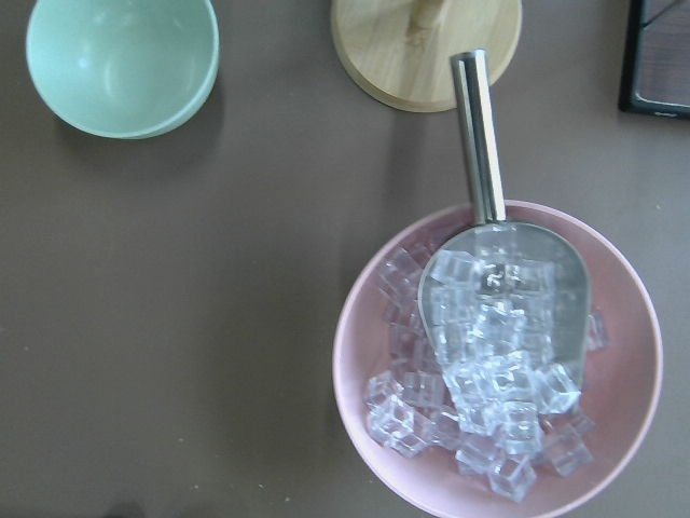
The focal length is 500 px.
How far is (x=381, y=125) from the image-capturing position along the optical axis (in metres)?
0.398

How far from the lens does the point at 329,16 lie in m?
0.400

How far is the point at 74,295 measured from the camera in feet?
1.303

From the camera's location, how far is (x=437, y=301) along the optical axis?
307mm

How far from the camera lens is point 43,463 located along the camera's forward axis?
0.395 metres

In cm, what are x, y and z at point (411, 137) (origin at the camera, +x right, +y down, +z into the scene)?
(5.3, -9.6, 39.8)

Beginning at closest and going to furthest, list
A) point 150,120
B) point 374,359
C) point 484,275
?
point 484,275 < point 374,359 < point 150,120

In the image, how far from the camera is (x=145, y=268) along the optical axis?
0.397 meters

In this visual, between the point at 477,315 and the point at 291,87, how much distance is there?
0.758ft

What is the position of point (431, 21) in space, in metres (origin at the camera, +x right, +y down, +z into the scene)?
(0.067, -0.183, 0.384)

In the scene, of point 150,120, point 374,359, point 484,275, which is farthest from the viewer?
point 150,120

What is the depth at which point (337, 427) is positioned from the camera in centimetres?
39.6

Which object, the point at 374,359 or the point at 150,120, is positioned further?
the point at 150,120

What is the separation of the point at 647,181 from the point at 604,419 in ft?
0.630

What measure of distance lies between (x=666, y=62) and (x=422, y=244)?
0.252 meters

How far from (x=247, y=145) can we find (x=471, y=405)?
0.256 metres

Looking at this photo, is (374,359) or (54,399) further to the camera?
(54,399)

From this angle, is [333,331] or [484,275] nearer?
[484,275]

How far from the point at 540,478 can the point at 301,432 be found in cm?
17.7

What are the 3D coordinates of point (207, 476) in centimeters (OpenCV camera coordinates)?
(-10.9, 17.4, 39.5)

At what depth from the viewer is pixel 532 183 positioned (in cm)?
39.7

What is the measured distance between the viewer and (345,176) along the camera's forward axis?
39.8cm

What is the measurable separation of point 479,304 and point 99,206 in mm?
302
